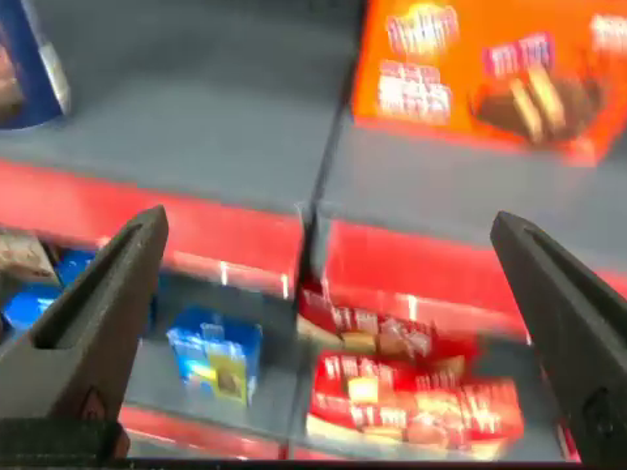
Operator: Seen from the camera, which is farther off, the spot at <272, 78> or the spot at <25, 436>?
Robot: The spot at <272, 78> is deeper.
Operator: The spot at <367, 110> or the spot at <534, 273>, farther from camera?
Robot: The more distant is the spot at <367, 110>.
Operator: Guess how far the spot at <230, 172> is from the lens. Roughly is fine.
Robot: About 267 millimetres.
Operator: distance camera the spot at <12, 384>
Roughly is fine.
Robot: About 68 millimetres from the camera.
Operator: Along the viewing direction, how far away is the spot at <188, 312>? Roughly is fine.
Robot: Looks like 526 millimetres.
